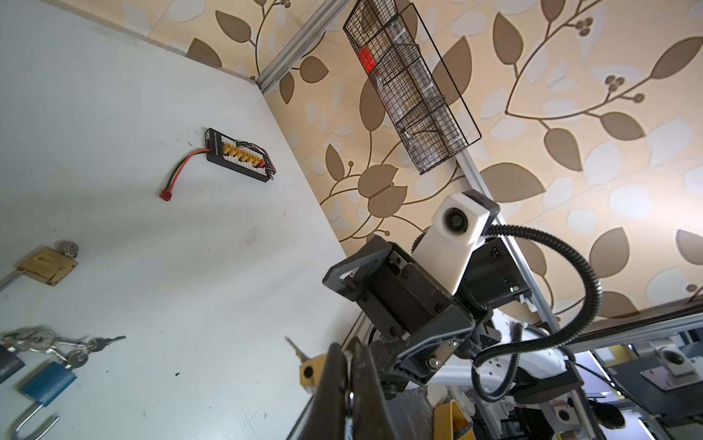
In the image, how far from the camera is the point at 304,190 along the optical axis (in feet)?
2.337

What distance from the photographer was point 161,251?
343 millimetres

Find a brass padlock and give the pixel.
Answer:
(309, 375)

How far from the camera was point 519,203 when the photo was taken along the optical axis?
615mm

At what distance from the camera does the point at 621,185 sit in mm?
539

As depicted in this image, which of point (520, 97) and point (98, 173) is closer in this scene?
point (98, 173)

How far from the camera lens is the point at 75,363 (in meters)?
0.238

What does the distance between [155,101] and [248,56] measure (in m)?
0.344

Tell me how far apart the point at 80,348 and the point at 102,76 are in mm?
373

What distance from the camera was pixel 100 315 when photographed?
0.267 metres

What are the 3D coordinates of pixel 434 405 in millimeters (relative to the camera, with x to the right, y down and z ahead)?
(259, 541, 762)

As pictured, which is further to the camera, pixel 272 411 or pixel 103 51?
pixel 103 51

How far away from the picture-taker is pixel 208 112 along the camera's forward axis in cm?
53.4

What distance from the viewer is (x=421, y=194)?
0.703m

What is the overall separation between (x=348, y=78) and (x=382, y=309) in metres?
0.677

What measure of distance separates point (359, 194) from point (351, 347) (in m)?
0.407

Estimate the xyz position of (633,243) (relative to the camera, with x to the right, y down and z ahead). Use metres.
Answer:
(0.636, 0.049, 0.550)

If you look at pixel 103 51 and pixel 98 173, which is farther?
pixel 103 51
